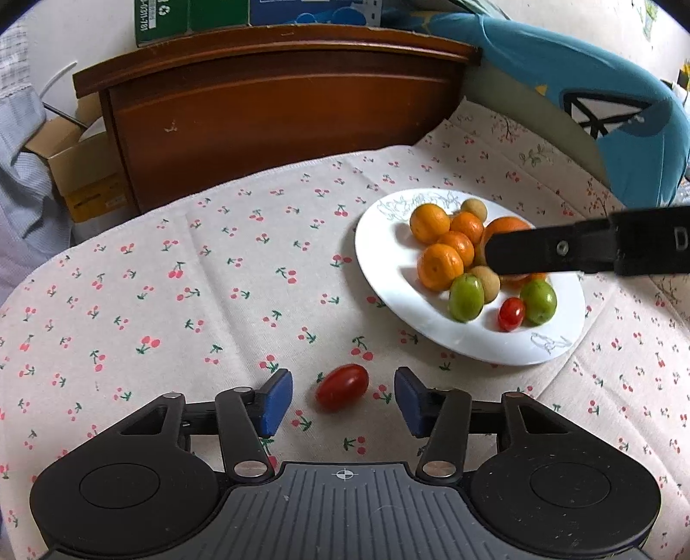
Point (558,176) sits 29.5 cm from the camera.
Point (424,32) appears at a camera distance of 39.2 cm.
Between point (280,70) and point (127,352), the one that comes first in depth is point (127,352).
